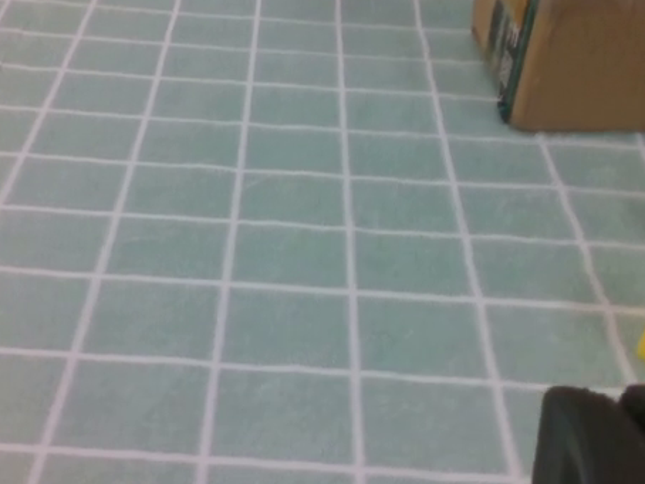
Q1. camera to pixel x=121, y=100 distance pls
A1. The depth of pixel x=121, y=100 is 42.2 centimeters.

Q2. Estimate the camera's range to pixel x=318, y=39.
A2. The depth of pixel x=318, y=39 is 49.1 centimeters.

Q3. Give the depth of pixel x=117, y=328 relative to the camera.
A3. From the lens, pixel x=117, y=328 is about 30.0 centimeters away.

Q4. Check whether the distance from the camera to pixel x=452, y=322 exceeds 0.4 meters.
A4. no

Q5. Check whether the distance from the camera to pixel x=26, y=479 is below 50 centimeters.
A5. yes

